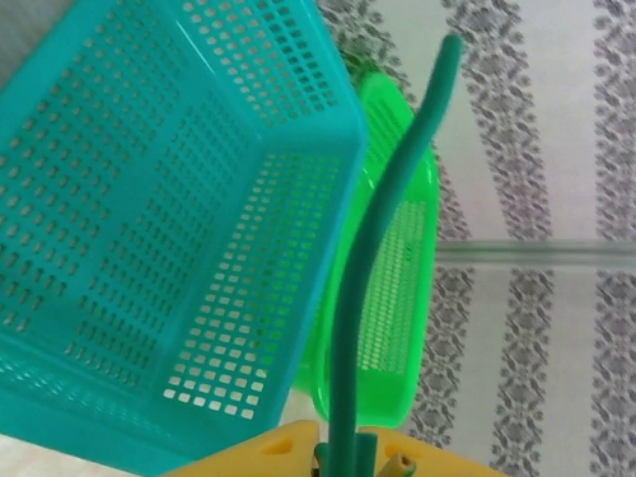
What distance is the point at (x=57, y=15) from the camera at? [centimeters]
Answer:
about 33.5 cm
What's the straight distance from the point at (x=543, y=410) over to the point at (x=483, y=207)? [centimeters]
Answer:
about 32.3 cm
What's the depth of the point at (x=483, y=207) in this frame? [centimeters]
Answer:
about 79.1 cm
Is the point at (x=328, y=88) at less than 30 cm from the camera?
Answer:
no
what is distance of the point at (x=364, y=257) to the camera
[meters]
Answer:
about 0.075 m
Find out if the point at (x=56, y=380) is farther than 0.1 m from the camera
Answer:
yes
